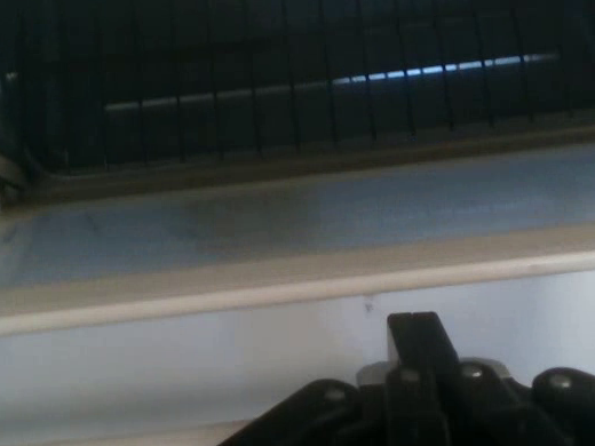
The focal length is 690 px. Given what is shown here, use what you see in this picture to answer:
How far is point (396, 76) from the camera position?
18.21 inches

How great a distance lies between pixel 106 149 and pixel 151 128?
0.032m

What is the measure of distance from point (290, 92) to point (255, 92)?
23 millimetres

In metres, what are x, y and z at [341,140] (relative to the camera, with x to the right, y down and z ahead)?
(0.029, -0.055, 0.456)

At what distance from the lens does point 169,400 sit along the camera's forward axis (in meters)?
0.435

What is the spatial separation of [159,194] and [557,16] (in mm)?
289

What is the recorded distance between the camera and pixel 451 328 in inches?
17.28

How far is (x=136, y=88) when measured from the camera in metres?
0.458

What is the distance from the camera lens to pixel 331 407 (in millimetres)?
126

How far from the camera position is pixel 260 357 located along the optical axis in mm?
439

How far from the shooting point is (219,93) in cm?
46.0

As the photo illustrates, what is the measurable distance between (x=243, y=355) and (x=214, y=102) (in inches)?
6.57

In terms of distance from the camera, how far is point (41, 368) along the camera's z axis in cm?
44.0

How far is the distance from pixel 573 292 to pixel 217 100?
0.854ft

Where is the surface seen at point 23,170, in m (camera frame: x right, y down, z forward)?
(-0.168, -0.032, 0.426)

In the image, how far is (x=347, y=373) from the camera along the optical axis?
436 mm

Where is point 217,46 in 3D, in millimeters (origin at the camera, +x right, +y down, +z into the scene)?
(-53, -118, 465)

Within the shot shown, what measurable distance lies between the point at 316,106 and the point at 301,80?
0.021 meters
